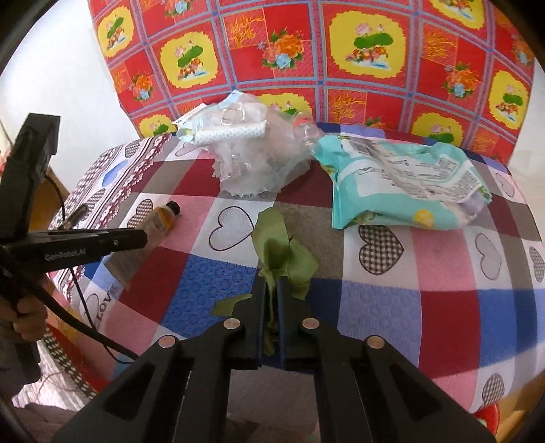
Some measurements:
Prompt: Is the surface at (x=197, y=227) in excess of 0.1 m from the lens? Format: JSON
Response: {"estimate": true}

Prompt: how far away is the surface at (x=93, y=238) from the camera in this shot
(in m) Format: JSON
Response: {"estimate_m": 0.107}

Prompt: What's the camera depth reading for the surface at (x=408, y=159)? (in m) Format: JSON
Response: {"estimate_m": 0.201}

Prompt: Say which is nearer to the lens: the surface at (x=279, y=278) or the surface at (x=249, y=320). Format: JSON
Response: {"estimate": "surface at (x=249, y=320)"}

